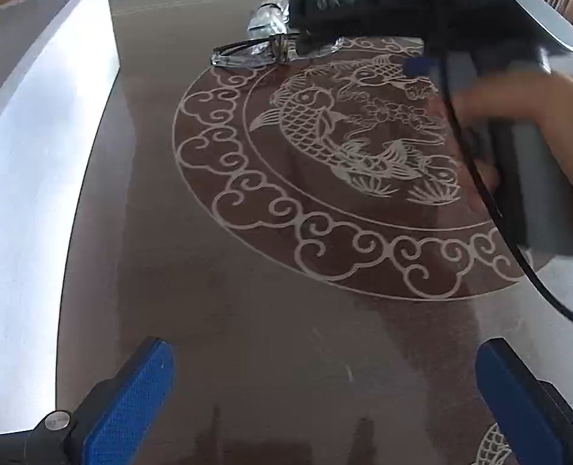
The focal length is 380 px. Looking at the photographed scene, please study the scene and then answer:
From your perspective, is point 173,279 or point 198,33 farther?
point 198,33

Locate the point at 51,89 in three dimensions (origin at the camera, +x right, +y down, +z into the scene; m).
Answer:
(-0.143, -0.085, 0.183)

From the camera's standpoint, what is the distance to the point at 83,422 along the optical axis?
70 millimetres

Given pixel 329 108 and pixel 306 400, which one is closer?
pixel 306 400

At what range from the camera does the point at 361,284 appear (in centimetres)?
20.9

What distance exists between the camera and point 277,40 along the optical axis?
0.319m

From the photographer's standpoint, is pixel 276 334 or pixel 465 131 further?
pixel 276 334

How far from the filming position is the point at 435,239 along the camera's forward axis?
229 millimetres

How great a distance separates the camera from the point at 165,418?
0.161 m

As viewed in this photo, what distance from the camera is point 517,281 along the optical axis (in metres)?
0.213

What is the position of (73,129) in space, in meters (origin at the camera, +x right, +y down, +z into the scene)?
(-0.148, -0.070, 0.223)

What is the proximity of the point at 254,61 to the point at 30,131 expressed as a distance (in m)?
0.226

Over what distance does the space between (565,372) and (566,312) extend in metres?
0.044

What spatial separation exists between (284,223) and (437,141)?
0.154 meters

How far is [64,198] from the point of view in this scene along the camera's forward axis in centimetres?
20.9

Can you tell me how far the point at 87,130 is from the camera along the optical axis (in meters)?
0.251

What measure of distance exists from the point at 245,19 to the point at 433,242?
1.135 feet
